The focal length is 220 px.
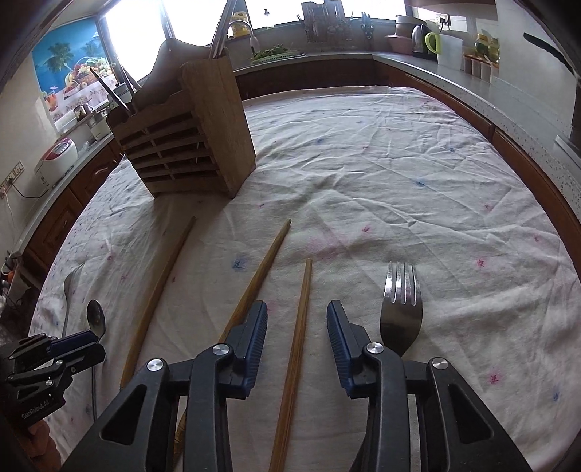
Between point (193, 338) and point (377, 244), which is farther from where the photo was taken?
point (377, 244)

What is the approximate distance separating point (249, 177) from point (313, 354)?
0.187m

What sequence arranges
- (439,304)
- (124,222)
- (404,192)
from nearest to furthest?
(439,304), (404,192), (124,222)

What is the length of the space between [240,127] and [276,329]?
19.0 cm

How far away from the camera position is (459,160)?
7.65 inches

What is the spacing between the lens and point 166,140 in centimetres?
18.0

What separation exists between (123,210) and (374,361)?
1.152 feet

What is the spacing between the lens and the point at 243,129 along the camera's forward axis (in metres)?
0.213

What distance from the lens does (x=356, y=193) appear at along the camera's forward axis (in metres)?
0.186

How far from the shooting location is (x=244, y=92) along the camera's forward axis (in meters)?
1.040

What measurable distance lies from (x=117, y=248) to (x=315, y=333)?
0.242 m

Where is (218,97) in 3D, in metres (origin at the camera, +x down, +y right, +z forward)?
(-0.123, -0.064, 0.164)

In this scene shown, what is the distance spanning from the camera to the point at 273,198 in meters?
0.202

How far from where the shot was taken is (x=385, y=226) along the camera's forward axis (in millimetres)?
157

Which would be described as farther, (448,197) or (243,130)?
(243,130)

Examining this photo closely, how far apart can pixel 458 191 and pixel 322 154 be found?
14.9 centimetres

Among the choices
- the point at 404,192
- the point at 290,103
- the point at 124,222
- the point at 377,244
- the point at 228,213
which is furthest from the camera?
the point at 290,103

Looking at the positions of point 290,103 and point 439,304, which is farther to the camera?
point 290,103

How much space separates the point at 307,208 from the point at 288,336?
104mm

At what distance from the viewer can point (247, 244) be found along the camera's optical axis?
171 millimetres

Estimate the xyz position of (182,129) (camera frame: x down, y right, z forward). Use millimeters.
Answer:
(-94, -94, 164)

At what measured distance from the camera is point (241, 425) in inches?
3.45

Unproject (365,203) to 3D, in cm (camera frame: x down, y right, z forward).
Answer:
(-2.7, 6.1, 17.6)
